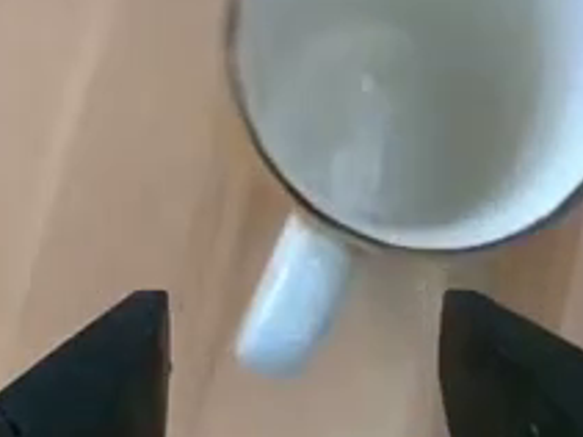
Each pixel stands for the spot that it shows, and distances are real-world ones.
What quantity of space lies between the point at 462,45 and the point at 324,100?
1.42 inches

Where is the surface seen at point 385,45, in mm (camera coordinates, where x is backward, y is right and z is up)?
(-215, 22, 42)

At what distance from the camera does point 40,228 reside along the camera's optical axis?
0.305m

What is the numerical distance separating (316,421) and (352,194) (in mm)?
131

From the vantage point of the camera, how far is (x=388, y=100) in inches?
8.42

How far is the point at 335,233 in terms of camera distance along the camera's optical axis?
19.8 cm

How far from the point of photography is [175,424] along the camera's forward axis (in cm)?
30.5

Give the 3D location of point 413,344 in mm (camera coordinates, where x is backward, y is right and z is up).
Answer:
(-311, 41, -42)

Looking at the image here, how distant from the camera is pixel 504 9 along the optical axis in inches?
8.25

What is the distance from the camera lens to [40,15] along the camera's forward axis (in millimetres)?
308

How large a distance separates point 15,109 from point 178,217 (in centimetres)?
6.9

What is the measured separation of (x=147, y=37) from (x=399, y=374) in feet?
0.477

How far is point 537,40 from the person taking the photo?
0.682ft

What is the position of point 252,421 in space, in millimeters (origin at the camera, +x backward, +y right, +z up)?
(-307, -14, -68)

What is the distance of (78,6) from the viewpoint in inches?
12.16

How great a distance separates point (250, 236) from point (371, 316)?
0.163ft

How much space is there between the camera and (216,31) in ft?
1.023
